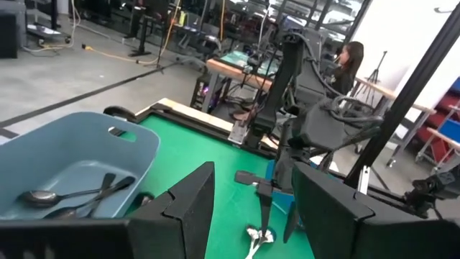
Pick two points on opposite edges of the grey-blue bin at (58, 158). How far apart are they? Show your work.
True size ≈ 17.6 cm
Opposite edges: (79, 112), (79, 203)
Size in pixels = 203 - 112 = 91 px
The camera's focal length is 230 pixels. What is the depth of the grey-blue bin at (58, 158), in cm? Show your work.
Distance = focal length · true size / size in pixels = 230 · 17.6 / 91 = 44.5 cm
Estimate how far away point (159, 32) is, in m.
4.86
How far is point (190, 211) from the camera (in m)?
0.07
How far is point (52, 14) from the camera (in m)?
3.61
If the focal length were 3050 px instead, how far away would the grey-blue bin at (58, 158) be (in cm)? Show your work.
Distance = focal length · true size / size in pixels = 3050 · 17.6 / 91 = 589.9 cm
